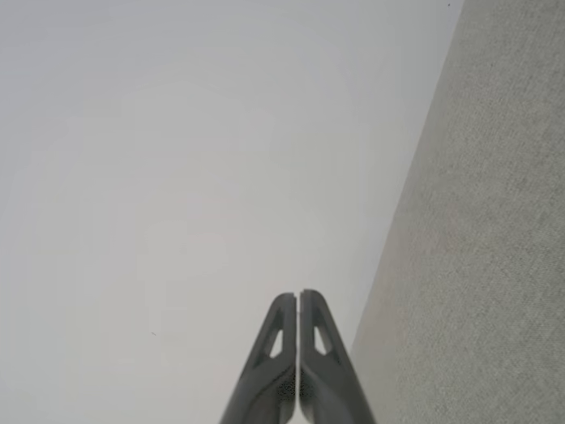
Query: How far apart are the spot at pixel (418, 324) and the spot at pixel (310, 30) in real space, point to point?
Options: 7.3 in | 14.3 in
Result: 14.3 in
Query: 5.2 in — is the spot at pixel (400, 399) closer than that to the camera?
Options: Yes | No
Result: No
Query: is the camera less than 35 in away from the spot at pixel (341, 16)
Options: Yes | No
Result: Yes
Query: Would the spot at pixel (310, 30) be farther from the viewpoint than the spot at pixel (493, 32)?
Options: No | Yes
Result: Yes
